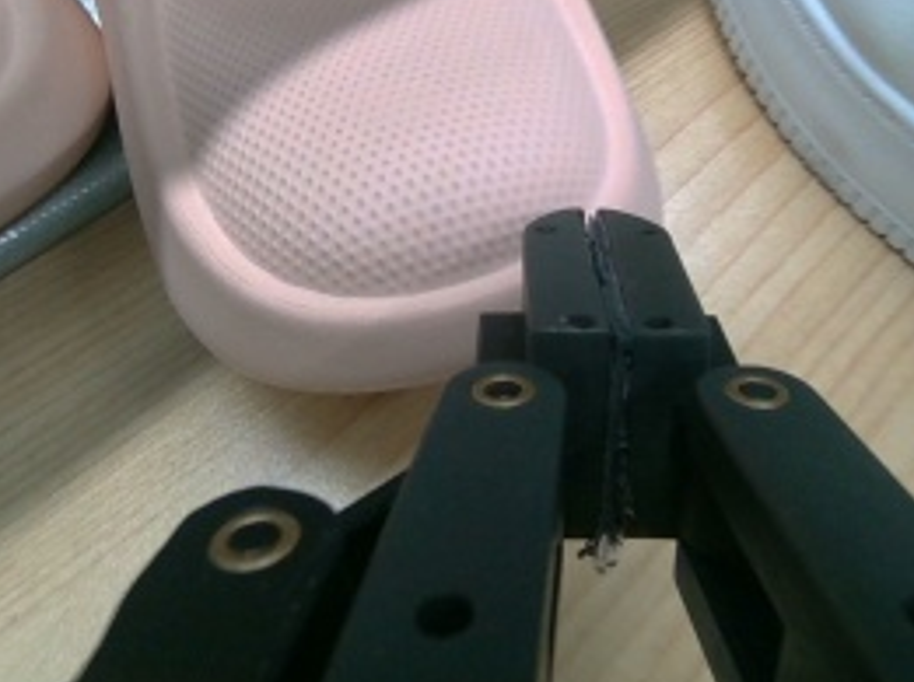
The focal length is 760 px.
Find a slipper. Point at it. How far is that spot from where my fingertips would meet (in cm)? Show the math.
Where the fingertips would meet: pixel (606, 300), depth ≈ 11.2 cm
Slipper: pixel (365, 82), depth ≈ 12.6 cm
Ahead = object depth - fingertip depth = 12.6 - 11.2 = 1.4 cm
Right of the fingertips ≈ -3.9 cm
Down from the fingertips ≈ -3.6 cm
Total distance = √(ahead² + right² + down²) = √(1.4² + (-3.9)² + (-3.6)²) = 5.5 cm
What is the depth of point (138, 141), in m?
0.128
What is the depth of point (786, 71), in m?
0.177
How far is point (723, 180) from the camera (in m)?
0.178
